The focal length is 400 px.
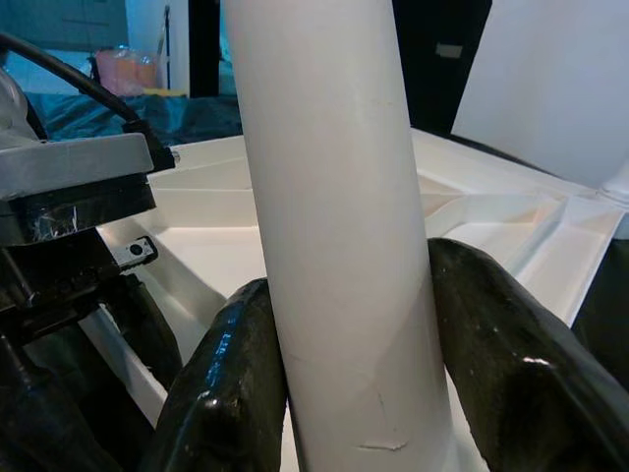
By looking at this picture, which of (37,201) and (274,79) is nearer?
(274,79)

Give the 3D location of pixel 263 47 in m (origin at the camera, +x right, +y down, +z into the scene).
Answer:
(-0.009, -0.034, 0.073)

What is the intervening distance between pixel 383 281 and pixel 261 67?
0.046 meters

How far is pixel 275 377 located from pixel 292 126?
0.047 metres

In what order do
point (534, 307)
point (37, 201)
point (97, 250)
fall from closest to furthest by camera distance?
point (534, 307)
point (37, 201)
point (97, 250)

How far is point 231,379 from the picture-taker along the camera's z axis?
0.060 metres

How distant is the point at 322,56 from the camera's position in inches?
2.80

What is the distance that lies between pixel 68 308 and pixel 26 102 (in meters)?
0.086

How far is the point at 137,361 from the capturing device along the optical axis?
0.574 ft

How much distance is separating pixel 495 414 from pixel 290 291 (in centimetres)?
3.9

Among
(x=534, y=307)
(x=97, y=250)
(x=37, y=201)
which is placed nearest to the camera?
(x=534, y=307)

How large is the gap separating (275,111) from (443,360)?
0.193 ft

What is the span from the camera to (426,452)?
0.257ft

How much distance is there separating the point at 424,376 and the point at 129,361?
145mm

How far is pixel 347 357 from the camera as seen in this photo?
0.073 m

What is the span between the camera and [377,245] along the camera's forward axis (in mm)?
73

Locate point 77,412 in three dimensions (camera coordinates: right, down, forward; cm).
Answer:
(-8.7, 6.6, 14.5)

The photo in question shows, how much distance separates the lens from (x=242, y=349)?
67 mm

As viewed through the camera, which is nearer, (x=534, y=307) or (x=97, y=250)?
(x=534, y=307)

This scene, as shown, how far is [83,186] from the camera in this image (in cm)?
12.2

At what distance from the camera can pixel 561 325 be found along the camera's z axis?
0.203ft

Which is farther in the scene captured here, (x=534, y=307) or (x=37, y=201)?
(x=37, y=201)

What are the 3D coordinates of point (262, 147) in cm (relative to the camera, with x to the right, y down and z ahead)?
(-1.0, -1.6, 7.8)
